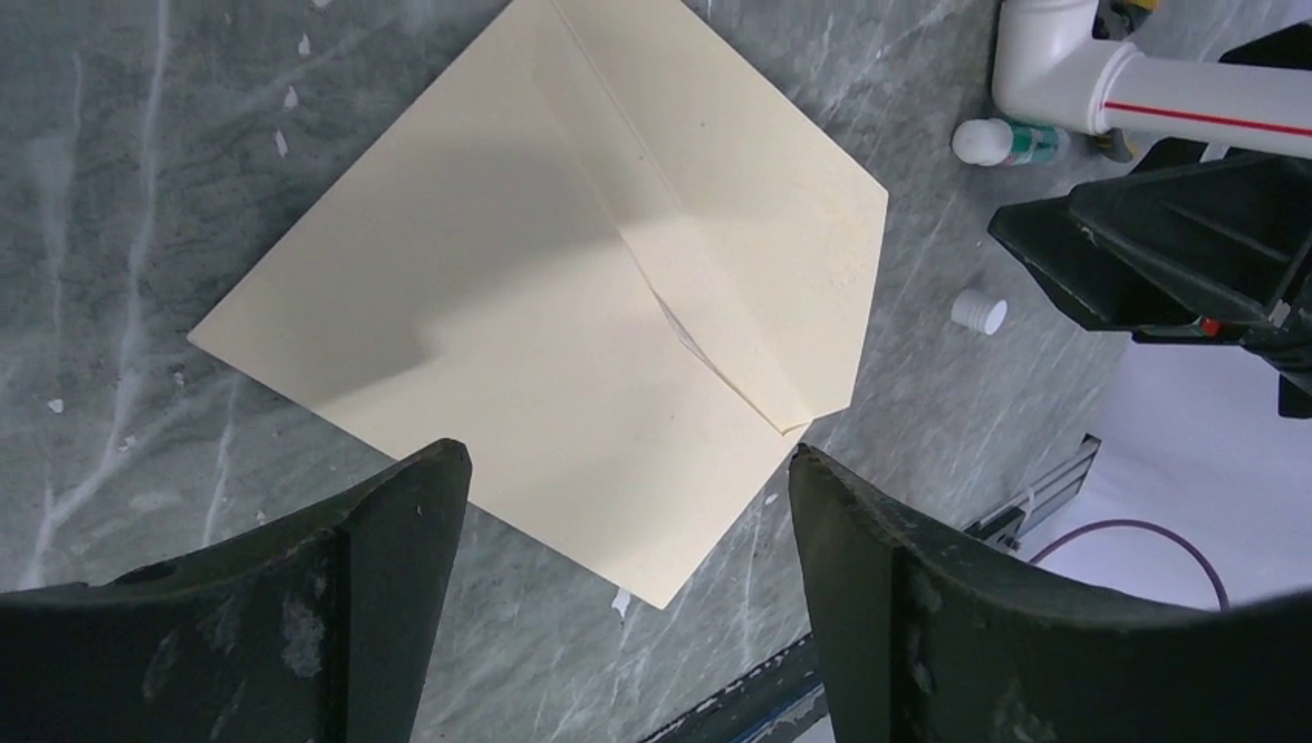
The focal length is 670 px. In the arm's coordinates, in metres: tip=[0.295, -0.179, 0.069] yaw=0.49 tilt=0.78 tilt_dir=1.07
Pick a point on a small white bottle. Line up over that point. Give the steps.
Small white bottle: at (990, 140)
Going straight down, the gripper lands at: (501, 361)
Gap right in the image ~ 0.221 m
Gap up in the image ~ 0.043 m
Image right, in the arm's axes = (cos(yaw), sin(yaw)) = (cos(0.49), sin(0.49)) = (0.882, 0.471)
Image up, in the arm's axes = (-sin(yaw), cos(yaw)) = (-0.471, 0.882)
Move = gap right * image right + gap up * image up = 0.221 * (0.882, 0.471) + 0.043 * (-0.471, 0.882) = (0.175, 0.142) m
New position = tip + move = (0.295, -0.179) + (0.175, 0.142) = (0.470, -0.037) m
Distance to move = sqrt(0.175**2 + 0.142**2) = 0.225 m
Lined up already (within 0.02 m)? 0.225 >= 0.02, so no
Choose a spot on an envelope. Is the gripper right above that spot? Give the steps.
Envelope: at (567, 287)
Going straight down, the gripper lands at: (501, 361)
Gap right in the image ~ 0.023 m
Gap up in the image ~ 0.017 m
Image right, in the arm's axes = (cos(yaw), sin(yaw)) = (cos(0.49), sin(0.49)) = (0.882, 0.471)
Image up, in the arm's axes = (-sin(yaw), cos(yaw)) = (-0.471, 0.882)
Move = gap right * image right + gap up * image up = 0.023 * (0.882, 0.471) + 0.017 * (-0.471, 0.882) = (0.012, 0.026) m
New position = tip + move = (0.295, -0.179) + (0.012, 0.026) = (0.307, -0.153) m
Distance to move = sqrt(0.012**2 + 0.026**2) = 0.029 m
Lined up (within 0.02 m)? 0.029 >= 0.02, so no
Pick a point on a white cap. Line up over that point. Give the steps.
White cap: at (977, 310)
Going straight down, the gripper lands at: (501, 361)
Gap right in the image ~ 0.263 m
Gap up in the image ~ -0.046 m, after correcting for the viewing angle (in raw pixels, the point is above the landing spot)
Image right, in the arm's axes = (cos(yaw), sin(yaw)) = (cos(0.49), sin(0.49)) = (0.882, 0.471)
Image up, in the arm's axes = (-sin(yaw), cos(yaw)) = (-0.471, 0.882)
Move = gap right * image right + gap up * image up = 0.263 * (0.882, 0.471) + (-0.046) * (-0.471, 0.882) = (0.254, 0.083) m
New position = tip + move = (0.295, -0.179) + (0.254, 0.083) = (0.549, -0.096) m
Distance to move = sqrt(0.254**2 + 0.083**2) = 0.267 m
Lined up already (within 0.02 m)? 0.267 >= 0.02, so no
